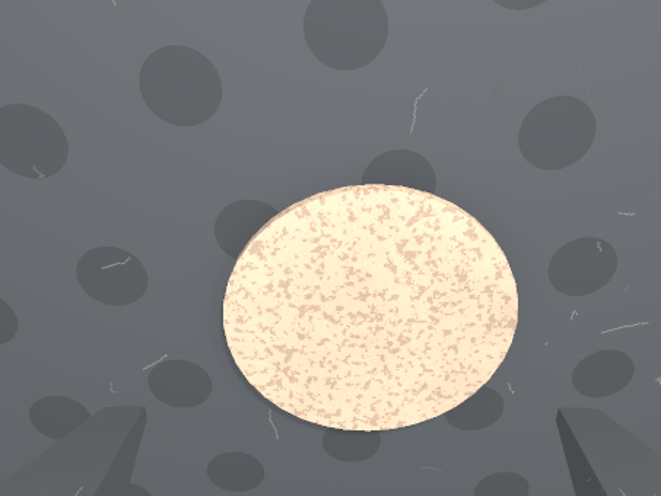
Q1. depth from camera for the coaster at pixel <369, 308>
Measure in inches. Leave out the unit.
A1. 9.2

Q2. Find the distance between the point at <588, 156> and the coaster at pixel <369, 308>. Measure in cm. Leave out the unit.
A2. 8.7

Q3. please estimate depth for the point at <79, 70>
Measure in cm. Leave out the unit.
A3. 19.9

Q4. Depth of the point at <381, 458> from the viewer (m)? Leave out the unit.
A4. 0.277

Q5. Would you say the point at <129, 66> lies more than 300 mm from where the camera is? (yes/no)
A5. No.

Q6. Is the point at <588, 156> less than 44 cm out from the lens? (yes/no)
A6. Yes.

